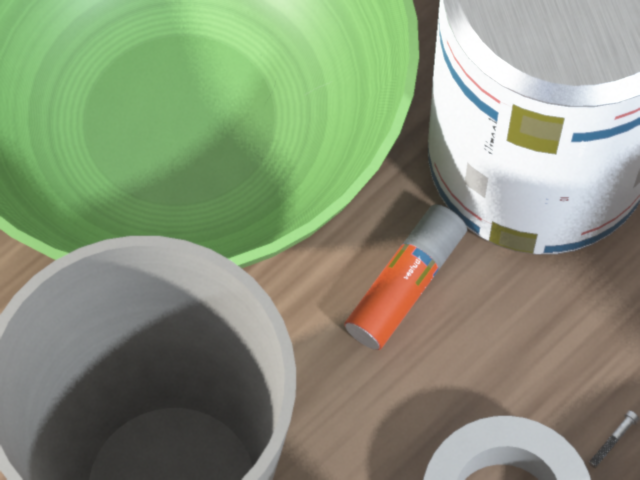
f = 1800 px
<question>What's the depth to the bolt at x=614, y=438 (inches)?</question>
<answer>21.9</answer>
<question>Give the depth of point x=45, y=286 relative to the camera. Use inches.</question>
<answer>18.8</answer>
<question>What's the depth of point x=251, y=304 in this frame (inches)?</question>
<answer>18.8</answer>
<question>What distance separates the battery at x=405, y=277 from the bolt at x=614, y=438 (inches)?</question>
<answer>3.2</answer>
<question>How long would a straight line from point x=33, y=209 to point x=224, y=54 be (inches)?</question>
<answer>3.5</answer>
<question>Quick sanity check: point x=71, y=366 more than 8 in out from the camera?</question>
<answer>yes</answer>
